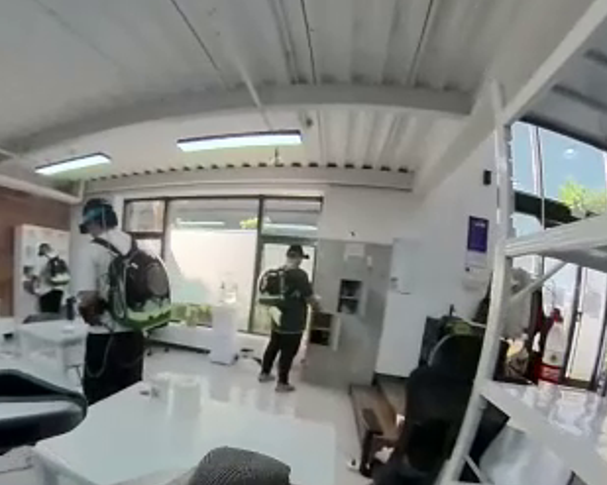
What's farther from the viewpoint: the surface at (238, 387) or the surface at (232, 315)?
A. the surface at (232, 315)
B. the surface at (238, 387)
A. the surface at (232, 315)
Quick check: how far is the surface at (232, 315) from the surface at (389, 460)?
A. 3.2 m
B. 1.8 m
A. 3.2 m
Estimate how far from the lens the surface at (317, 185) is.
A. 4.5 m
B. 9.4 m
A. 4.5 m
